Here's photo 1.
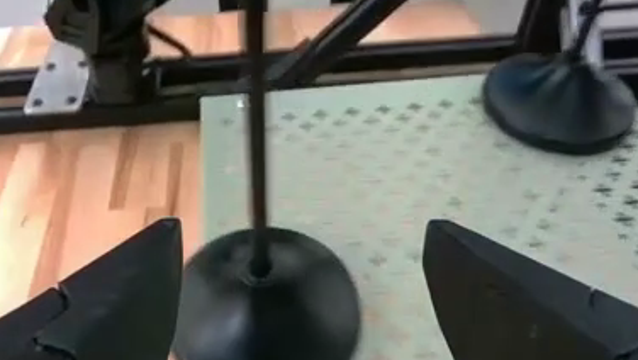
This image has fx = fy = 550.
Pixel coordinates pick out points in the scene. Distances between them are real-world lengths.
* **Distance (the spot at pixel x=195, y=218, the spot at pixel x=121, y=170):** 83 mm.
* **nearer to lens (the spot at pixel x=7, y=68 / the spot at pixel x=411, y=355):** The spot at pixel x=411, y=355.
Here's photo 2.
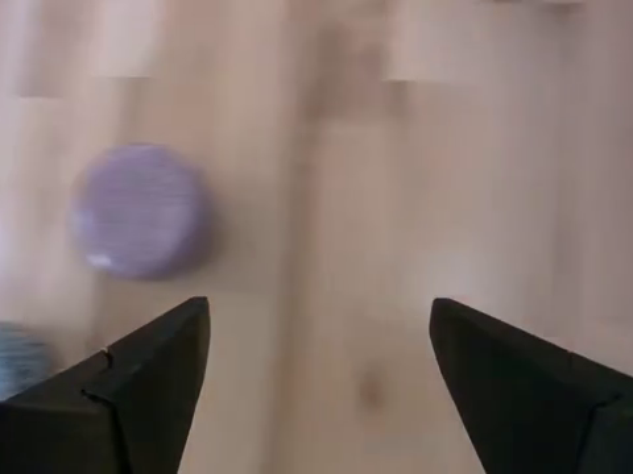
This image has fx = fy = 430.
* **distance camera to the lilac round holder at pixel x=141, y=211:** 177 mm.
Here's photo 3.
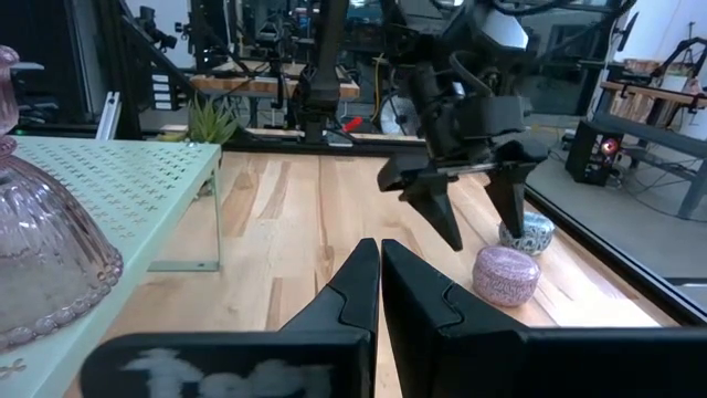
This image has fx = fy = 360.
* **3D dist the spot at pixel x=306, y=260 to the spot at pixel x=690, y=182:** 3522 mm.
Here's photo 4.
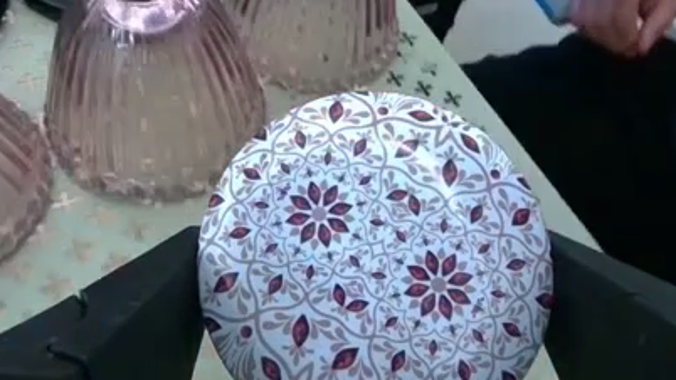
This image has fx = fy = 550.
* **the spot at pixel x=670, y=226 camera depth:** 531 mm.
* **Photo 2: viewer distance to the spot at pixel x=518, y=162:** 210 mm.
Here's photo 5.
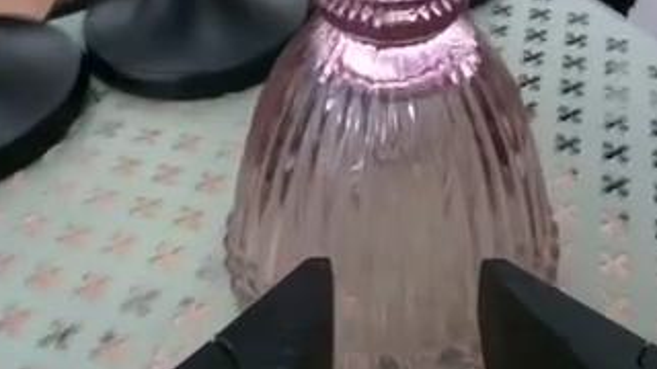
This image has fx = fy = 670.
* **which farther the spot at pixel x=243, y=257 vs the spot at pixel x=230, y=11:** The spot at pixel x=230, y=11.
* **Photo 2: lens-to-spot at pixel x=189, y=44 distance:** 235 mm.
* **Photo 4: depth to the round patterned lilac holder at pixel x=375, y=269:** 88 mm.
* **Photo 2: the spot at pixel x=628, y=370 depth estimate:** 192 mm.
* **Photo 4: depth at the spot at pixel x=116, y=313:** 70 mm.
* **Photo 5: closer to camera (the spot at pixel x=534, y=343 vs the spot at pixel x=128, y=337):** The spot at pixel x=534, y=343.
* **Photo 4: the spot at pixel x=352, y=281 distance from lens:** 87 mm.
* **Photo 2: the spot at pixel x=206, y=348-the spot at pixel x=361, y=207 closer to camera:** The spot at pixel x=206, y=348.
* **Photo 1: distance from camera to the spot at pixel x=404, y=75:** 512 mm.
